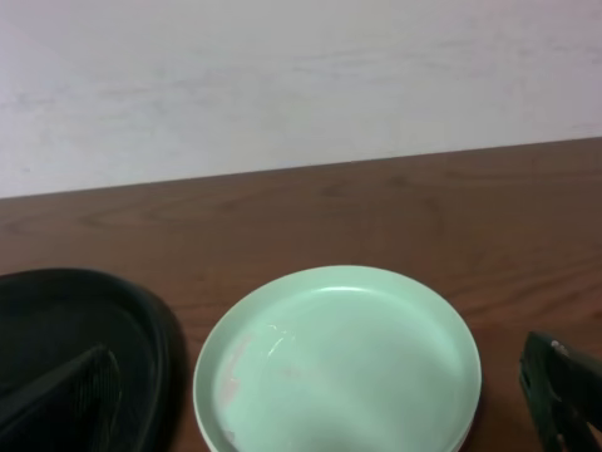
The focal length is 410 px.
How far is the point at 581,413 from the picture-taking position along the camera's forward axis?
0.244ft

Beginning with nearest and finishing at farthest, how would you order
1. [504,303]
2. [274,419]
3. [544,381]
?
[544,381] → [274,419] → [504,303]

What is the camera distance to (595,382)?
70 mm

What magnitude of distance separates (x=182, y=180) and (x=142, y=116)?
0.359 feet

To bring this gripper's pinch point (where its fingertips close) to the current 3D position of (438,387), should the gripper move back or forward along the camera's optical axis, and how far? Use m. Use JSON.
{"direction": "forward", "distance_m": 0.168}

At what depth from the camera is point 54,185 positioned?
65.3 cm

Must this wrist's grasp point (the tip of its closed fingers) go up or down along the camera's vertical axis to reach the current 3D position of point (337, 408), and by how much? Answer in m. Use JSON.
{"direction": "down", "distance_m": 0.083}

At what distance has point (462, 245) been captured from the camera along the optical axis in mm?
406

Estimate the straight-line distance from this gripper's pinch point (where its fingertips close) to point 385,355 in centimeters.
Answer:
21.3

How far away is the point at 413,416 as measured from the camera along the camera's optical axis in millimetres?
249

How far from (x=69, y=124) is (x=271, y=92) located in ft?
1.00

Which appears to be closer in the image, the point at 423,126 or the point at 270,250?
the point at 270,250

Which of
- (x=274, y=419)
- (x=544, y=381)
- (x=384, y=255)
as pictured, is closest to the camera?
(x=544, y=381)

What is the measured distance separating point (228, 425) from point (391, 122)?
463 millimetres

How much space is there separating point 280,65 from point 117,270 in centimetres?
33.3

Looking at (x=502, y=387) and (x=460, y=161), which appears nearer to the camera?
(x=502, y=387)

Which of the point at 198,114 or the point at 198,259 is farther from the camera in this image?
the point at 198,114

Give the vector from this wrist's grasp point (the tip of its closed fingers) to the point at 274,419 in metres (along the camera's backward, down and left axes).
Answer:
(-0.166, 0.090, 0.018)

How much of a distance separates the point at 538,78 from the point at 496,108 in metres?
0.06

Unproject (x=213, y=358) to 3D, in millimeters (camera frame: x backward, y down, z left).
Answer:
(-296, 96, 63)

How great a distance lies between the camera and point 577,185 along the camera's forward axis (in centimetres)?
48.0

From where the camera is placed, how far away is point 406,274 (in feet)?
1.24

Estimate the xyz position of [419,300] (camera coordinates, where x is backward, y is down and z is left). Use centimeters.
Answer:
(-31.3, 5.8, -9.2)

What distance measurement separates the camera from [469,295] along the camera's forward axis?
13.53 inches

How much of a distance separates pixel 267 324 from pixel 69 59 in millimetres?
474

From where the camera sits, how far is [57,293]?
1.349ft

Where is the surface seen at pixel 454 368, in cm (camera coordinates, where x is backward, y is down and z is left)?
(-27.0, 9.5, -10.3)
